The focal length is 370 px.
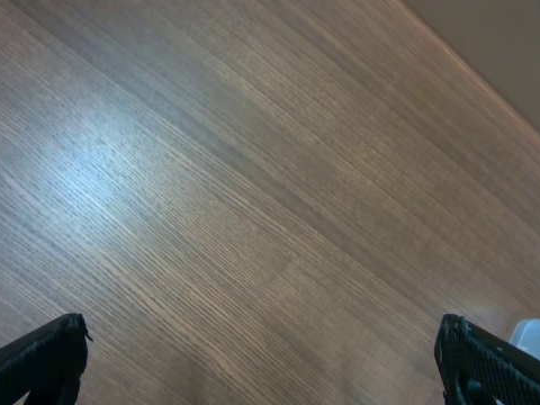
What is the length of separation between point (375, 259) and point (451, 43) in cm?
23.8

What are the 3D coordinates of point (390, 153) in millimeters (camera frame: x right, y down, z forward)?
(109, -44, 333)

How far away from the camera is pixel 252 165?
299mm

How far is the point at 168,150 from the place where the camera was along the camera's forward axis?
11.20 inches

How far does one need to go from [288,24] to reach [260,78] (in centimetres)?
6.4

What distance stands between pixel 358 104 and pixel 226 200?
0.500 feet

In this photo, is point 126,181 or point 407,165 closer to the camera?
point 126,181

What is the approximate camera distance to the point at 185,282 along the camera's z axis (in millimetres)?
268

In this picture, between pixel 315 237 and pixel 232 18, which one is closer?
pixel 315 237

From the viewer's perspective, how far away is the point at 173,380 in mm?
253

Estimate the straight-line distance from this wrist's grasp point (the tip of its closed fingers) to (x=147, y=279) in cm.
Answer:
18.9

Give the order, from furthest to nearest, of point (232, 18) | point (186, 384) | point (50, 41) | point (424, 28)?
1. point (424, 28)
2. point (232, 18)
3. point (50, 41)
4. point (186, 384)

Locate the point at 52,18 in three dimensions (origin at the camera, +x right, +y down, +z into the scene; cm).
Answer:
(-17.2, -14.5, 28.3)

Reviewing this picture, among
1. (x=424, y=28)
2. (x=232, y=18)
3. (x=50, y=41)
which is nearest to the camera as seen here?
(x=50, y=41)

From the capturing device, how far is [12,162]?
25.6cm

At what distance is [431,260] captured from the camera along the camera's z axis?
12.64 inches

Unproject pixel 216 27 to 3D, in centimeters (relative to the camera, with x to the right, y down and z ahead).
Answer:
(-4.7, -15.2, 31.6)

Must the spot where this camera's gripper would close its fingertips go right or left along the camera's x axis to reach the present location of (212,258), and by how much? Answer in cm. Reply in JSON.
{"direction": "left", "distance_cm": 4.2}

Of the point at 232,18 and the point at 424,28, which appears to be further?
the point at 424,28

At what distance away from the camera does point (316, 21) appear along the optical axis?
1.121 feet

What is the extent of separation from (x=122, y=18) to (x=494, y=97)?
36.4 centimetres

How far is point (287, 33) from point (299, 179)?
5.42 inches

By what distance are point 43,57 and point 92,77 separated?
3.8 centimetres

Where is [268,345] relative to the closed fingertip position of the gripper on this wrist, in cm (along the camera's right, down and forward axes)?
(0.1, 7.4, 17.8)

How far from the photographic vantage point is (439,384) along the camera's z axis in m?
0.300

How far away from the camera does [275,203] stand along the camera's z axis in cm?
29.7

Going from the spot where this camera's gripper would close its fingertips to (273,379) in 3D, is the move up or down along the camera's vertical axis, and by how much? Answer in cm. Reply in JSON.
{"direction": "down", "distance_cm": 9.7}
